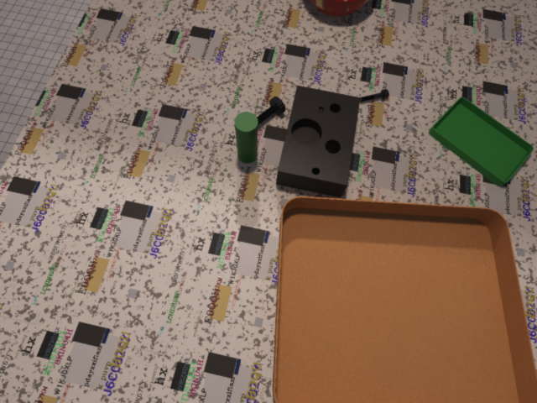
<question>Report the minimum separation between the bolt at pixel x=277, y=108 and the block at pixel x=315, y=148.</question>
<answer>Roughly 10 millimeters.</answer>
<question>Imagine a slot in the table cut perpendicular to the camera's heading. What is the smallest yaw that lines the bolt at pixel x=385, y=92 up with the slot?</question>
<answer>Roughly 16°.</answer>
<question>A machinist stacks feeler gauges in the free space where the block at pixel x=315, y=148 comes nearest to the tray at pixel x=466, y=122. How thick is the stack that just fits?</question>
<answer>Roughly 123 millimeters.</answer>
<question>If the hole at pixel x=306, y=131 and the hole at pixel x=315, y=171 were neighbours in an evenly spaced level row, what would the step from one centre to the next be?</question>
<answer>Roughly 64 millimeters.</answer>
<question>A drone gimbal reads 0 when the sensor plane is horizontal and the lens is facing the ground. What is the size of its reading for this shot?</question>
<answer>Roughly 22°.</answer>
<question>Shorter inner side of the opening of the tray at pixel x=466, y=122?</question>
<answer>Roughly 84 millimeters.</answer>
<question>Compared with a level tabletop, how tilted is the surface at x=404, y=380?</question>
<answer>Roughly 0°.</answer>
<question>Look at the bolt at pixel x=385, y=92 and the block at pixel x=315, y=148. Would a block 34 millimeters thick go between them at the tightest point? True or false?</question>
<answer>False.</answer>
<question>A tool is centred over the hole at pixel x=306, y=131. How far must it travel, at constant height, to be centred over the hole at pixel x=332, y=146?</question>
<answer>Roughly 44 millimeters.</answer>
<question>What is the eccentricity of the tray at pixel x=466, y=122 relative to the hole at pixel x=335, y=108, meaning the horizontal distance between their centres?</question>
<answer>Roughly 237 millimeters.</answer>
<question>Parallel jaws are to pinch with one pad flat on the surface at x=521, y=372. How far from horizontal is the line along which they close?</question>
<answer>Roughly 0°.</answer>
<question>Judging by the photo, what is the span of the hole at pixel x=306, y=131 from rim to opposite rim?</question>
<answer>Roughly 45 millimeters.</answer>
